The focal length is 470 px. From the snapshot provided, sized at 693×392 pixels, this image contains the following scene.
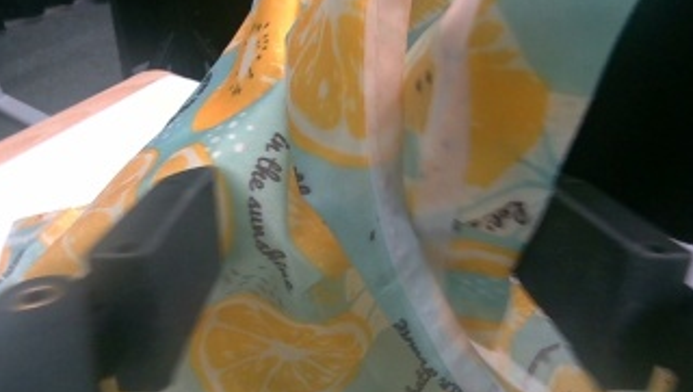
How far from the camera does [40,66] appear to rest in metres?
1.774

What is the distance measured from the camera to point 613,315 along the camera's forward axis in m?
0.073

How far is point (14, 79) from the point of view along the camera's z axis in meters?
1.686

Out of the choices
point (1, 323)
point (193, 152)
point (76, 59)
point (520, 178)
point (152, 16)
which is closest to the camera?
point (1, 323)

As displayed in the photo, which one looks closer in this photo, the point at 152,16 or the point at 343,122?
the point at 343,122

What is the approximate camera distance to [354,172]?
0.293 feet

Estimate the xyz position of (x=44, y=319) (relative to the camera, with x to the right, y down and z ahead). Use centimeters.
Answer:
(-4.0, 1.6, 6.1)

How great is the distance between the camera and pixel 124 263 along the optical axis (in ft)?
0.228

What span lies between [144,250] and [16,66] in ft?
7.016

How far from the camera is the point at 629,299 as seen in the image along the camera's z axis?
0.071 m

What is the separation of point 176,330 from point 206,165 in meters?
0.037

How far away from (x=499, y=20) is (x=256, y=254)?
68mm

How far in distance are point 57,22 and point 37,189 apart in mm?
2159

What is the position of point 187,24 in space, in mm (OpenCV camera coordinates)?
(-469, -503, 1389)

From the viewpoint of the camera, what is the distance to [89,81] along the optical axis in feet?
5.667

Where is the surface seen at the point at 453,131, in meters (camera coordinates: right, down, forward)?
(0.018, -0.011, 0.079)

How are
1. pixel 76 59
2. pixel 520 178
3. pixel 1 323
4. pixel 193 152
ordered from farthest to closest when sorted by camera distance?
pixel 76 59, pixel 193 152, pixel 520 178, pixel 1 323

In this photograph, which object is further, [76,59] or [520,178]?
[76,59]

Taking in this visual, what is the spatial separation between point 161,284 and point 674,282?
3.07 inches

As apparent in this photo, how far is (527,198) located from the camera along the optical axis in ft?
0.271

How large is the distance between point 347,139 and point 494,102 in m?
0.028

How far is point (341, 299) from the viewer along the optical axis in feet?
0.355

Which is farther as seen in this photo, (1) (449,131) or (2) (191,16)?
(2) (191,16)
